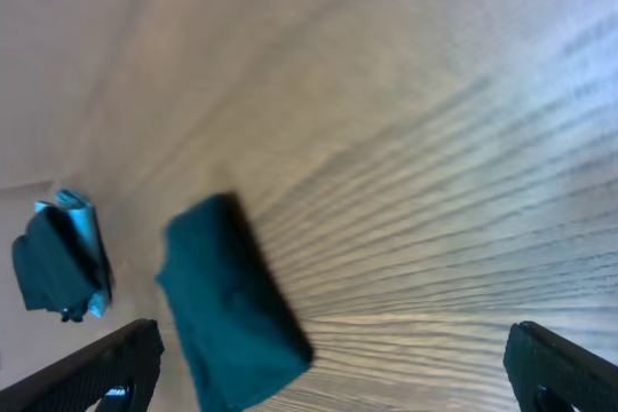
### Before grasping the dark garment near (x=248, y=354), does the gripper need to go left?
yes

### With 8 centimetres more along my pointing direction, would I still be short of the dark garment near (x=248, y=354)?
yes

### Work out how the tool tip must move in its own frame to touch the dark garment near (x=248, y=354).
left 7.7 centimetres / down 18.9 centimetres / forward 17.5 centimetres

